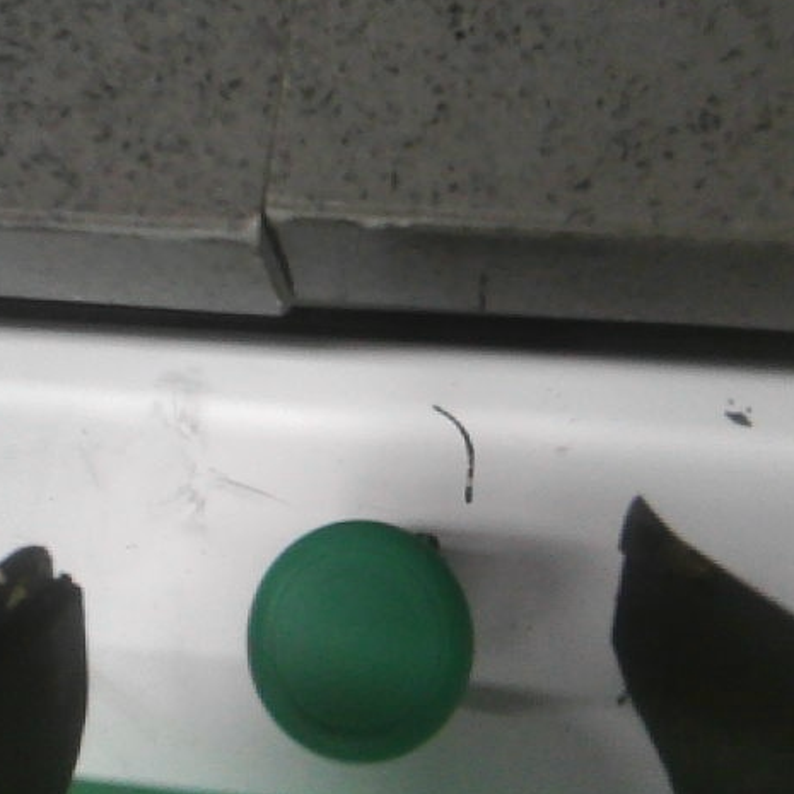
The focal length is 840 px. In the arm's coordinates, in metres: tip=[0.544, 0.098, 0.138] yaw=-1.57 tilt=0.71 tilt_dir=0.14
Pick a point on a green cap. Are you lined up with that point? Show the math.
Green cap: pixel (359, 625)
Going straight down, the gripper lands at: (366, 614)
Offset right in the image: about -0.002 m
Offset up in the image: about -0.002 m
Image right, in the arm's axes = (cos(yaw), sin(yaw)) = (cos(-1.57), sin(-1.57)) = (0.001, -1.000)
Image up, in the arm's axes = (-sin(yaw), cos(yaw)) = (1.000, 0.001)
Move = offset right * image right + offset up * image up = -0.002 * (0.001, -1.000) + (-0.002) * (1.000, 0.001) = (-0.002, 0.002) m
New position = tip + move = (0.544, 0.098) + (-0.002, 0.002) = (0.542, 0.100) m
Distance to move = sqrt((-0.002)^2 + 0.002^2) = 0.003 m
Lined up (within 0.02 m)? 0.003 < 0.02, so yes
